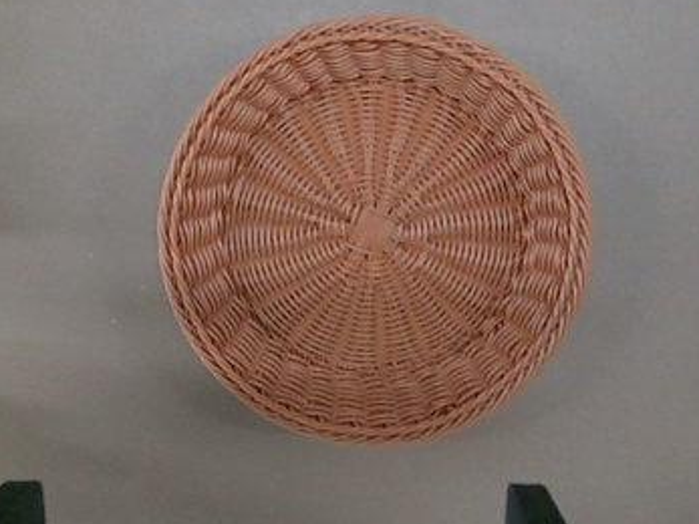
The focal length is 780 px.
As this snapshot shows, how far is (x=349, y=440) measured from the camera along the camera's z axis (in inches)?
21.69

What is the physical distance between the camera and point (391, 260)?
0.575 m

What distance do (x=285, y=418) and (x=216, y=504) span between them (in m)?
0.126

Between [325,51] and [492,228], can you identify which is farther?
[492,228]

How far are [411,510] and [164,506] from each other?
0.197 meters

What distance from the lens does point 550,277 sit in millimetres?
546

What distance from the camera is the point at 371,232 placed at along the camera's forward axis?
0.572 meters

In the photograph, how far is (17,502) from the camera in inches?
5.36

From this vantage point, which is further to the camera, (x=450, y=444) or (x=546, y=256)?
(x=450, y=444)

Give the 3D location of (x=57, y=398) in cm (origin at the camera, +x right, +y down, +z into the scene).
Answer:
(-22.9, 10.6, 61.0)

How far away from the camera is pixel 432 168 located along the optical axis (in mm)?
563

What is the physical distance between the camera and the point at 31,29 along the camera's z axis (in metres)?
0.564

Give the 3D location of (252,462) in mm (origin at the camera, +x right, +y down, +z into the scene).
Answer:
(-76, 157, 617)

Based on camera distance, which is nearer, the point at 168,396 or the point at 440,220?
the point at 440,220

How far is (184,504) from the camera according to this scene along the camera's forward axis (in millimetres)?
623

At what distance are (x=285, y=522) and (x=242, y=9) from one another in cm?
39.6

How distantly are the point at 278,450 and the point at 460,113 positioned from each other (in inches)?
11.51

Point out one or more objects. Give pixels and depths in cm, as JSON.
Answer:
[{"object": "basket", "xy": [377, 226], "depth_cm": 57.1}]
